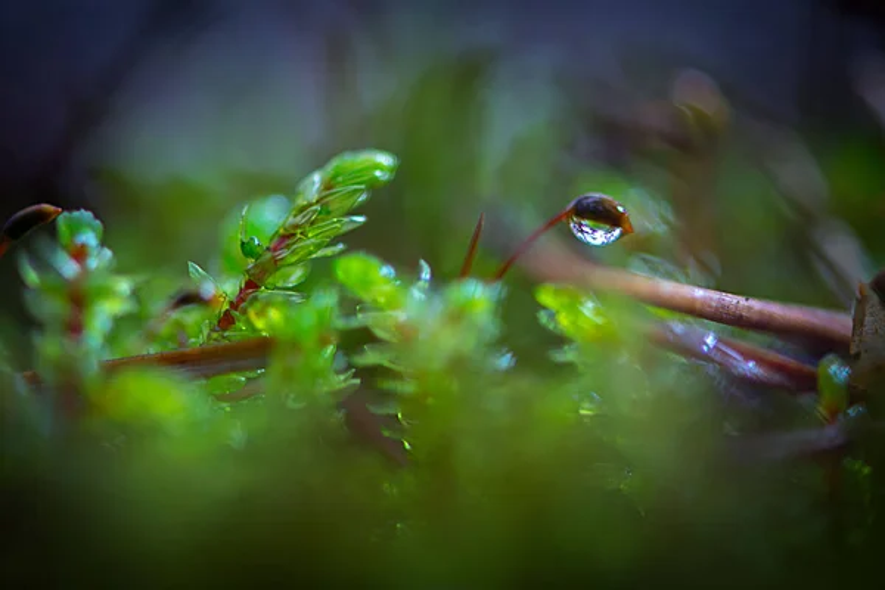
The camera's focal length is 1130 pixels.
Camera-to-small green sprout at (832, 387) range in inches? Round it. Around 2 inches
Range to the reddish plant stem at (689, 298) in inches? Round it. Around 2 inches
